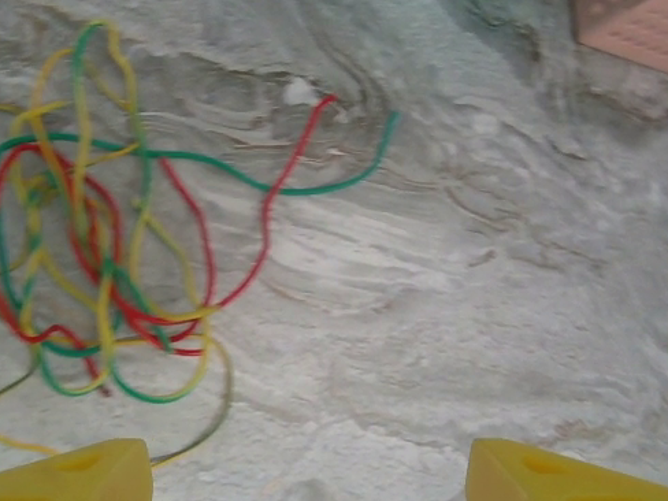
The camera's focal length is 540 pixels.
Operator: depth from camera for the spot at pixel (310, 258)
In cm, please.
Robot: It's 28.3 centimeters away.
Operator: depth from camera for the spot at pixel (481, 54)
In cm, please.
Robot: It's 37.4 centimeters away.
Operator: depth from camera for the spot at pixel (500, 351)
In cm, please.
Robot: It's 33.0 centimeters away.
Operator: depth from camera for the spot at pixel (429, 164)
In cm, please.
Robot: It's 33.3 centimeters away.
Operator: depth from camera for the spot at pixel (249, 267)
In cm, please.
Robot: It's 26.6 centimeters away.
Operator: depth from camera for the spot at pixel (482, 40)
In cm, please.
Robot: It's 37.7 centimeters away.
